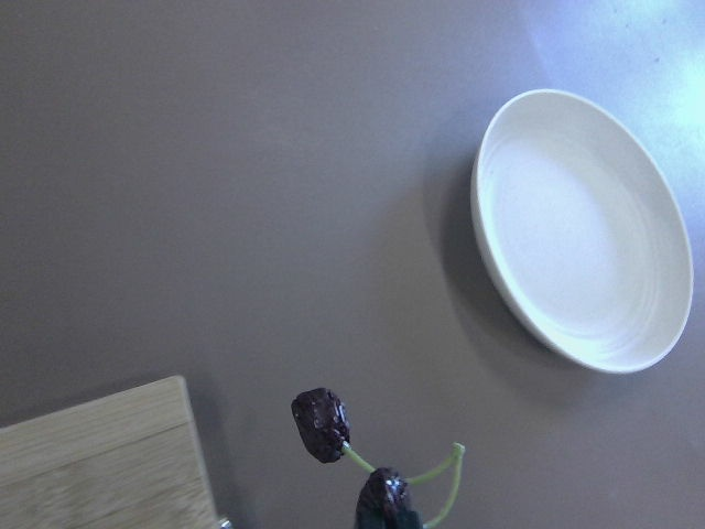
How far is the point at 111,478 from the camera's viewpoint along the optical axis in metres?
0.198

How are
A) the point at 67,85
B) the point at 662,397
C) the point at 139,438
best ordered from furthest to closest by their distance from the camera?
the point at 662,397
the point at 67,85
the point at 139,438

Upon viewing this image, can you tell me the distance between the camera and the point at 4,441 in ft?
0.617

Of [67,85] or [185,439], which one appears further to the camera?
[67,85]

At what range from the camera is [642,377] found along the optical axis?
14.33 inches

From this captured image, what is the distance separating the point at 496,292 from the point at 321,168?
0.136m

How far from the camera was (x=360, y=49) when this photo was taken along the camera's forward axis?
1.112ft

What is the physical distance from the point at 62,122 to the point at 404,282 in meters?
0.195

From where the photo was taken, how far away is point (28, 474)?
188mm

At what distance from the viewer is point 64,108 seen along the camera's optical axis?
0.808 ft

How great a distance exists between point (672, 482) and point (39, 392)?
1.260ft

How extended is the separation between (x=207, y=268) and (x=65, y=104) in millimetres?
104

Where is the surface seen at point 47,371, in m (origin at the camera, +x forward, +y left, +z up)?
(0.211, 0.126, -0.043)

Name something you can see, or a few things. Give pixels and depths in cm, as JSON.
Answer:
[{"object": "round cream plate", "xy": [584, 231], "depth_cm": 37.4}]

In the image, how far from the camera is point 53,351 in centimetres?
21.4

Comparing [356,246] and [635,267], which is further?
[635,267]

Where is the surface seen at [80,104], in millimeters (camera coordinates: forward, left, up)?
(250, 133, 80)

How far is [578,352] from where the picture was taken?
0.329 meters
